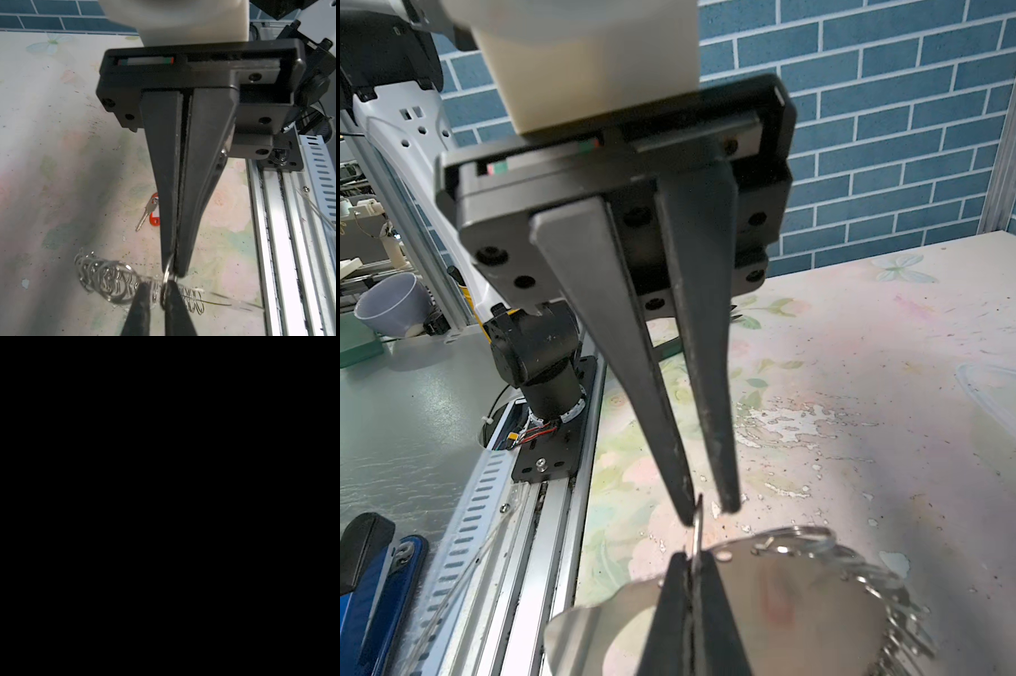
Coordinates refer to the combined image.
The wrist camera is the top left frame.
The silver key near column 148, row 211 sits 24 cm from the gripper's fingertips.
